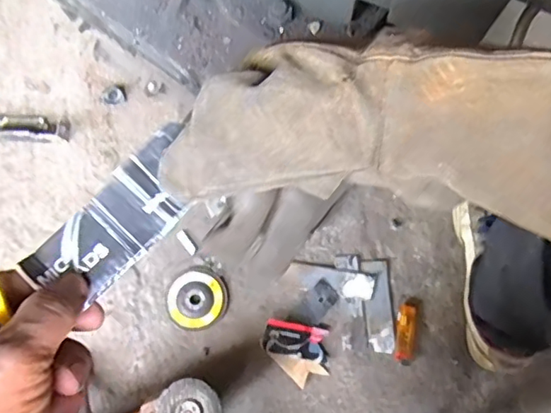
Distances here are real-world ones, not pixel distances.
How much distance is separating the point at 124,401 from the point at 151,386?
0.124 ft

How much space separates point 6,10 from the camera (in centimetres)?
91.3

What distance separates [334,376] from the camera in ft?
2.412

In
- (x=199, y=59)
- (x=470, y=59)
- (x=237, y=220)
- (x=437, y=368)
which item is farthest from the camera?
(x=437, y=368)

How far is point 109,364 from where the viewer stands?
0.746 m

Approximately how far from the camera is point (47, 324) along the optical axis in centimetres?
25.5

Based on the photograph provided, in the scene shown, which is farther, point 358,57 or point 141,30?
point 141,30

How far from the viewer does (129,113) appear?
84.5 cm

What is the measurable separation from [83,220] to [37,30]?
71.7 centimetres

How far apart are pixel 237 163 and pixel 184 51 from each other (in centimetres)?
35.2

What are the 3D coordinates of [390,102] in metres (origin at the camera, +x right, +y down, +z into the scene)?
(0.047, -0.043, 0.223)

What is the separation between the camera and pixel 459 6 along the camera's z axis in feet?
1.265

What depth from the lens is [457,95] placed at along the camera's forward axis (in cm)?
22.0

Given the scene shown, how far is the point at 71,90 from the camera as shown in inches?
33.68

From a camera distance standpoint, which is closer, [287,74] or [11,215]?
[287,74]

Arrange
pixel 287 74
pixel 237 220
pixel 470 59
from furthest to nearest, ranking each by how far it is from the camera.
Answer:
pixel 237 220, pixel 287 74, pixel 470 59

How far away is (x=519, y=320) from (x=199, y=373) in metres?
0.415

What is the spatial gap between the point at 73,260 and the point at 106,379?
501 millimetres

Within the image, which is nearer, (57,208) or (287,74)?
(287,74)

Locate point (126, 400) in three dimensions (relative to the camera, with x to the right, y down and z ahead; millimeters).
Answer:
(-196, 255, 729)

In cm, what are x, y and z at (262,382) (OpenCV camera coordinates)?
(-1.8, 23.5, 73.5)

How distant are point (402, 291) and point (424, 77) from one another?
578 mm

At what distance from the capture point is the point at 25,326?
25.1 cm
